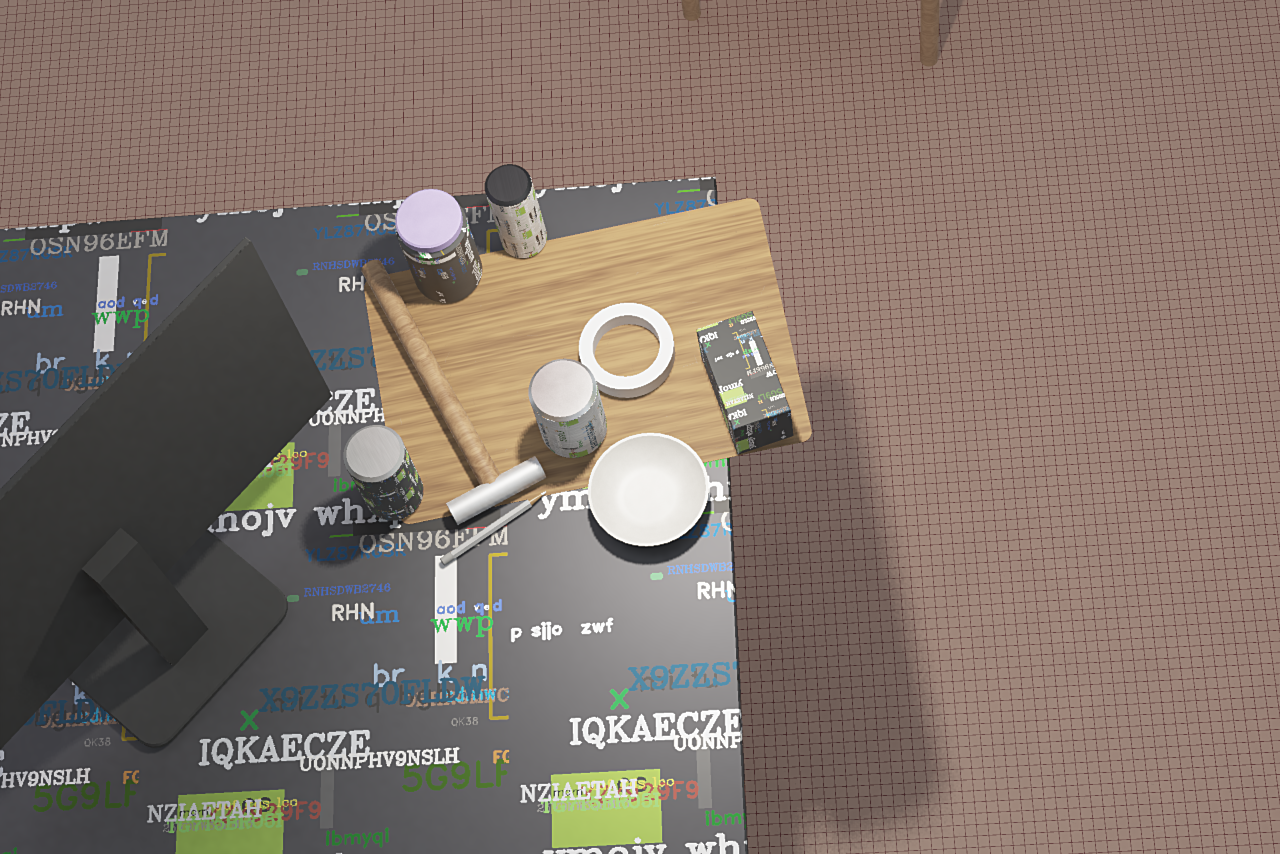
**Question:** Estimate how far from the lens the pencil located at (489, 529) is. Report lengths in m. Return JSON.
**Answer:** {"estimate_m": 2.69}

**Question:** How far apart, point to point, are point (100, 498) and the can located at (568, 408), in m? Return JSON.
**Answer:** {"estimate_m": 0.52}

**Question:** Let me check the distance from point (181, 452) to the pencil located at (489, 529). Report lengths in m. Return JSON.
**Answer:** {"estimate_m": 0.39}

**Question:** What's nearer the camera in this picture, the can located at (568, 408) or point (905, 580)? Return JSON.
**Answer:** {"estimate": "can located at (568, 408)"}

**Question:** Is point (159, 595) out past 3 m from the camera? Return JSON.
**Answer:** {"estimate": false}

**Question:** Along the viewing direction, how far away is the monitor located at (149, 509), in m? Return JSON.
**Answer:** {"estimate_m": 2.46}

